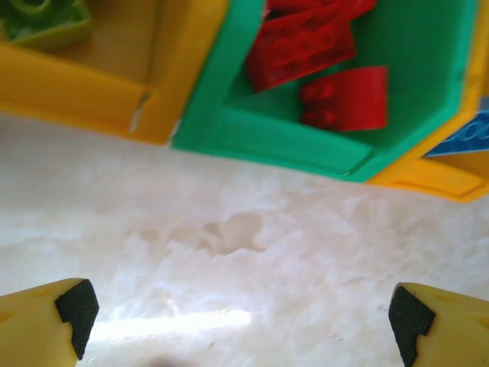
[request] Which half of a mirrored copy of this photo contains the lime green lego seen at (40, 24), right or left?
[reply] right
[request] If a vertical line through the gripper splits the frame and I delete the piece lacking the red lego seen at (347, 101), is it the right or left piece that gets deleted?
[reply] left
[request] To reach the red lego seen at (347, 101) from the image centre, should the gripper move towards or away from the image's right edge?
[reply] towards
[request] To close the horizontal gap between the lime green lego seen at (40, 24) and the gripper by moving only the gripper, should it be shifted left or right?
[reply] left
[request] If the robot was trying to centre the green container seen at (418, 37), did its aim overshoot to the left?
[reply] yes
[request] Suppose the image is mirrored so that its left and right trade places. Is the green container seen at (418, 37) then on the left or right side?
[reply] left
